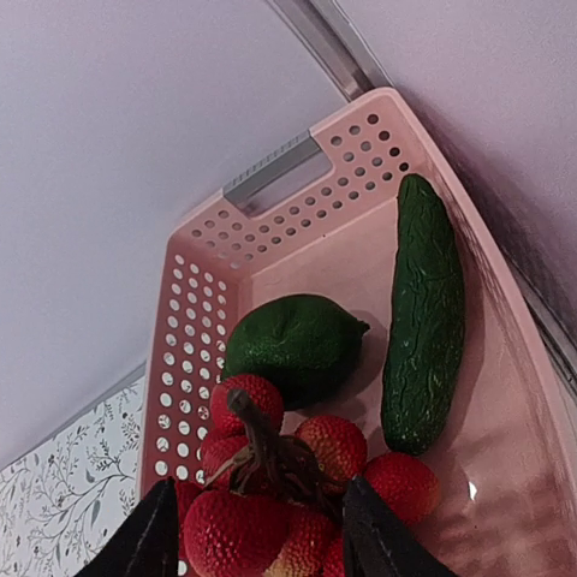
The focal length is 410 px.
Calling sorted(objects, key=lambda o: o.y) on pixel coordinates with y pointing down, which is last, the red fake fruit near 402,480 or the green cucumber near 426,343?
The red fake fruit.

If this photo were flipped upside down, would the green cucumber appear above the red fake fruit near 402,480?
No.

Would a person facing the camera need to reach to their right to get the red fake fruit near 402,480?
No.

